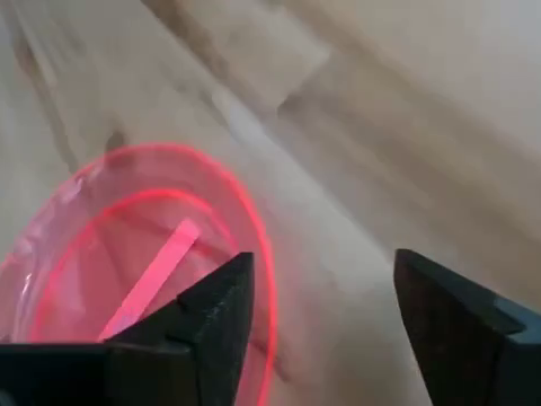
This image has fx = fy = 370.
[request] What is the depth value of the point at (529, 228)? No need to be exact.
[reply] 0.11 m.
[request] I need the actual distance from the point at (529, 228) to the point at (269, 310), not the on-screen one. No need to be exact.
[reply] 0.09 m.
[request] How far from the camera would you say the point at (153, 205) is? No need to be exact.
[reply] 0.19 m.
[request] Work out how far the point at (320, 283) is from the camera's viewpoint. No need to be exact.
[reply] 0.14 m.
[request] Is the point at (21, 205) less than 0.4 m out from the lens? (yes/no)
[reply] Yes.
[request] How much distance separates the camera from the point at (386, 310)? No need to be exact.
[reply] 0.12 m.
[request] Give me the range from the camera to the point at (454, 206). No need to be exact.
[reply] 0.12 m.
